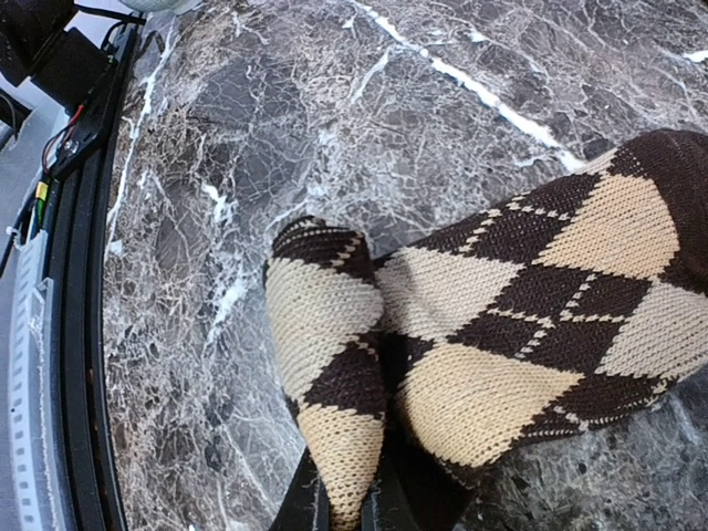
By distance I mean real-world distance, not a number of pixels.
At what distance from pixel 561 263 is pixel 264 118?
0.14 meters

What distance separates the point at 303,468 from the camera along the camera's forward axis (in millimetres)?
77

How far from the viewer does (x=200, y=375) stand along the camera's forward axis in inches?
5.12

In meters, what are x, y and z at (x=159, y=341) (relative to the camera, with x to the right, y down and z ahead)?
(-0.077, 0.031, 0.144)

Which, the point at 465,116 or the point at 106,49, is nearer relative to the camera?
the point at 465,116

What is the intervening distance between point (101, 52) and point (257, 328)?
12.27 inches

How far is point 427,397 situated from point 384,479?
21 millimetres

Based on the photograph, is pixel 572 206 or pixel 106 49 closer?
pixel 572 206

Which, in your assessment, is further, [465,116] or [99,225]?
[99,225]

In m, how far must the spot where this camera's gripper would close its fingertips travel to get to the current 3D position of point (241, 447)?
0.04

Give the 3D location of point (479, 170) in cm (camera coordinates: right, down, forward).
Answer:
(4.5, -3.1, 11.7)

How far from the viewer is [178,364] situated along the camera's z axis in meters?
0.14

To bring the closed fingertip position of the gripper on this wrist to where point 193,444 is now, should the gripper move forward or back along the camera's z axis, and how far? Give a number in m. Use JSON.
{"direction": "forward", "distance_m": 0.028}

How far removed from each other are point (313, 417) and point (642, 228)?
10.0 centimetres

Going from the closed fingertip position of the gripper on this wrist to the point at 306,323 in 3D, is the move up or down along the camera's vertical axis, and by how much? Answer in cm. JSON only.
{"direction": "up", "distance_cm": 3.9}

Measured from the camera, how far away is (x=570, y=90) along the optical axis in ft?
0.37

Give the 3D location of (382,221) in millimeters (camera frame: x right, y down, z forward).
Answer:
(13, -15, 124)

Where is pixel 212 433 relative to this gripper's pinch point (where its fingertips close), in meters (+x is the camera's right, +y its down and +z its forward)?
(-0.047, 0.007, 0.026)

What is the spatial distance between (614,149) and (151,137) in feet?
0.78

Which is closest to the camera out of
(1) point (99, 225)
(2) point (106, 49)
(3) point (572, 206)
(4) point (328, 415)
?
(4) point (328, 415)

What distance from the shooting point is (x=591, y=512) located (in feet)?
0.23

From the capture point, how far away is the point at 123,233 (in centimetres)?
18.0

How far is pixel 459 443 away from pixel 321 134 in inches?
4.87

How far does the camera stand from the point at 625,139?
3.94 inches

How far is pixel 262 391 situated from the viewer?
11.9 centimetres

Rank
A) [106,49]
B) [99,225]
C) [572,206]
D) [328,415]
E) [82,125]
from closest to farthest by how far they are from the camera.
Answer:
[328,415], [572,206], [99,225], [82,125], [106,49]

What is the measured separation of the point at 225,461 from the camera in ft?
0.38
